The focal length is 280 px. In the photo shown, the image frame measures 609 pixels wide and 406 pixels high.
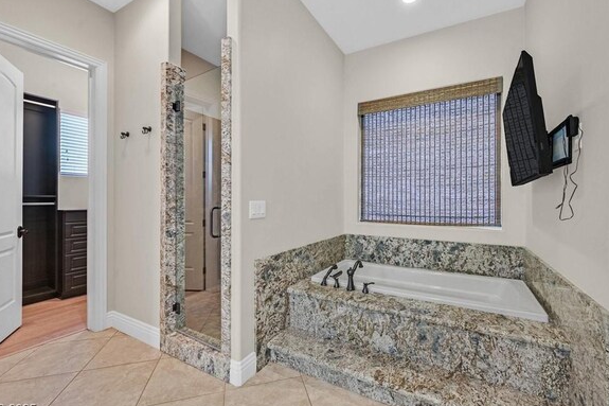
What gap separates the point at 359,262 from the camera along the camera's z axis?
2.53 m

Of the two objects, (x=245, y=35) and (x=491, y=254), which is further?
(x=491, y=254)

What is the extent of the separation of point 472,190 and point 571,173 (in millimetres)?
1205

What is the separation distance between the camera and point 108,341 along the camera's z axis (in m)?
2.31

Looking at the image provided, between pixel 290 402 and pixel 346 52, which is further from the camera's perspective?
pixel 346 52

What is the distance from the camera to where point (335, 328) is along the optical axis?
1984 millimetres

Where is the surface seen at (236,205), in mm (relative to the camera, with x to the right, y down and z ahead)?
(-423, 11, 1768)

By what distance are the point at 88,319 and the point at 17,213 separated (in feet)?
3.56

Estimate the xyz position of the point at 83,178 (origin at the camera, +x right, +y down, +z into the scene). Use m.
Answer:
(-2.71, -0.31, 3.52)

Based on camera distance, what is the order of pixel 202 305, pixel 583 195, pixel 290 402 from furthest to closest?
pixel 202 305 > pixel 290 402 > pixel 583 195

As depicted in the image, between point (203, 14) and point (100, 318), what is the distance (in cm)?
288

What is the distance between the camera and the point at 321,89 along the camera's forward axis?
2.66m

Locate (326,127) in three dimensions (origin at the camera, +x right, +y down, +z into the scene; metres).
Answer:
(0.23, -0.76, 2.76)

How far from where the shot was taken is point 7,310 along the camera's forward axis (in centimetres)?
238

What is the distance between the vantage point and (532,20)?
201 cm

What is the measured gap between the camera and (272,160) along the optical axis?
6.64ft

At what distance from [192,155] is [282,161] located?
138 cm

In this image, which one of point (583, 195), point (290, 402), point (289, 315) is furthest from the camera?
point (289, 315)

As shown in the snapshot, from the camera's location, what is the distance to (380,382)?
1588 mm

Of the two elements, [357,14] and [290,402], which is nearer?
[290,402]

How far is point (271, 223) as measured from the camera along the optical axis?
2.02 m

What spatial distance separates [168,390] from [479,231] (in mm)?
2658

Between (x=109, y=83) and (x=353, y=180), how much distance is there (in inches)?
98.1
